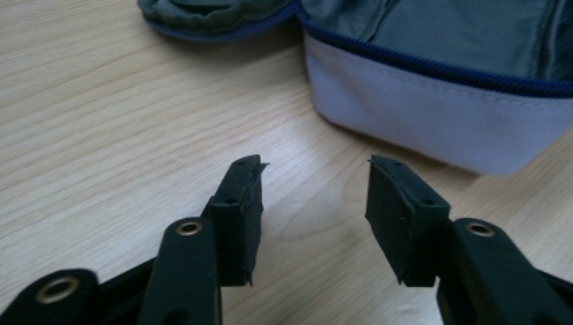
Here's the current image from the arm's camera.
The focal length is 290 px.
Query: what is distance of the spot at pixel [277, 71] to the camera
Answer in centimeters. Roughly is fine. Leave out the unit.
Result: 16
Query: what depth is the spot at pixel [127, 233] at
Answer in centimeters. Roughly is fine. Leave out the unit.
Result: 11
Query: How far apart, point to point, are the spot at pixel [42, 202] and the spot at pixel [439, 48] (centimeters)? Roughly is fine. Leave out the unit.
Result: 22
Query: From the camera's point of view, which is nearer: the spot at pixel [439, 48] or the spot at pixel [42, 202]?
Result: spot at pixel [42, 202]
